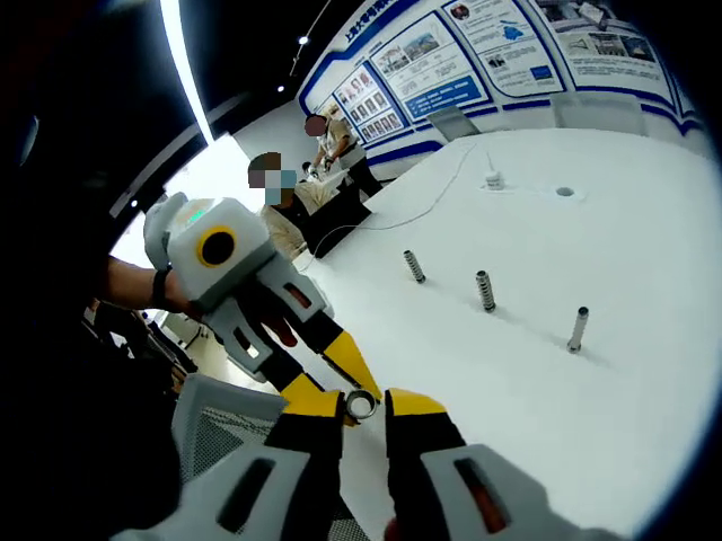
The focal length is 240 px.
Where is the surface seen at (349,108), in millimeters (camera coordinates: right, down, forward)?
(-257, -2625, 2956)

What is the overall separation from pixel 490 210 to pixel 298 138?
15.525 feet

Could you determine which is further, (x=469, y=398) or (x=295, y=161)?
(x=295, y=161)

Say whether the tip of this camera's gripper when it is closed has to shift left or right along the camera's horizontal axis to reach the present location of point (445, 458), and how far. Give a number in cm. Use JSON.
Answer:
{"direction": "right", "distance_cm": 1.7}

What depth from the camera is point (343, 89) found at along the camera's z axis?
2669 millimetres

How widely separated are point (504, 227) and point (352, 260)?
0.343 m

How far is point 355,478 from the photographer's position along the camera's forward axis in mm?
182

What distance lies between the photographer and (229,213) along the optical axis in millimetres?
120

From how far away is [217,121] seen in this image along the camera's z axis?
9.927 feet

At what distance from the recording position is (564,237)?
10.23 inches

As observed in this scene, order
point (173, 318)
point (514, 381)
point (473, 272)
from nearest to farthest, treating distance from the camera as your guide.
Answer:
point (514, 381) < point (473, 272) < point (173, 318)

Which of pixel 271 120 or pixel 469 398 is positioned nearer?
pixel 469 398

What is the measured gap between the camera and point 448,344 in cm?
26.0

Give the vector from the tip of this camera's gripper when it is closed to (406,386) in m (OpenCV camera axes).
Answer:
(0.042, 0.060, 0.123)

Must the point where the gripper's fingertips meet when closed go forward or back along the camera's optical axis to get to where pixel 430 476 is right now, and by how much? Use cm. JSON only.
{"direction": "back", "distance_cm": 8.4}

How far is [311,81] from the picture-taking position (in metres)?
2.916

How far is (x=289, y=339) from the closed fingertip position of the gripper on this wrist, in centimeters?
9.7

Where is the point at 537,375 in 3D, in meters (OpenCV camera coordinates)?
(0.166, 0.093, 0.171)

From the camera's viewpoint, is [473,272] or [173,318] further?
[173,318]

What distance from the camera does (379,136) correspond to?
3.028m

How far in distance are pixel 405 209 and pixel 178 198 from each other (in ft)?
1.879

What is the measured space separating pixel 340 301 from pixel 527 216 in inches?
15.12

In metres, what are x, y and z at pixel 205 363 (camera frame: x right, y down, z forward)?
(-2.121, 1.116, 2.483)

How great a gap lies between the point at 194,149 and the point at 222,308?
479.5 centimetres

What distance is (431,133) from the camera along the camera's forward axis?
2.343 meters

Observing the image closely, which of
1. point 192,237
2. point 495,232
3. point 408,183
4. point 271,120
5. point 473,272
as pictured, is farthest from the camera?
point 271,120

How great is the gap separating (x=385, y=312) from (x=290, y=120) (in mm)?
4989
